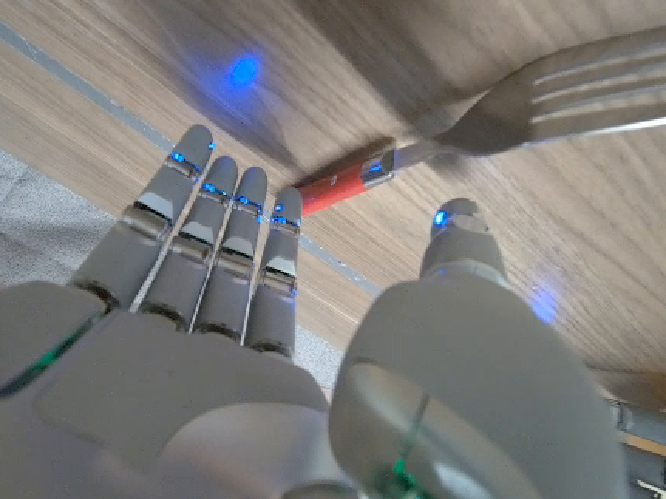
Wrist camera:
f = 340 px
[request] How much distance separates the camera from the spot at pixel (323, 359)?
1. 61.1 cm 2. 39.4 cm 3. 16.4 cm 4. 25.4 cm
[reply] 1
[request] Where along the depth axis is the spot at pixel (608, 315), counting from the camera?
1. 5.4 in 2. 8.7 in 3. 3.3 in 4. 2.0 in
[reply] 2
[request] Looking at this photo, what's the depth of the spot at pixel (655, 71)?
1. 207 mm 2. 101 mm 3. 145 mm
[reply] 2
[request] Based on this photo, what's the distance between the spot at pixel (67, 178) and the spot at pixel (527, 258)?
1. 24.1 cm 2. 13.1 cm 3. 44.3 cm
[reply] 3
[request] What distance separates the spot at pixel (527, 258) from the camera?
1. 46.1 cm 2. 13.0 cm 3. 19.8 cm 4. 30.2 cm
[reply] 3
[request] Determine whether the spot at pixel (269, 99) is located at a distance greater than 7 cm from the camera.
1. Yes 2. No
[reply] 1
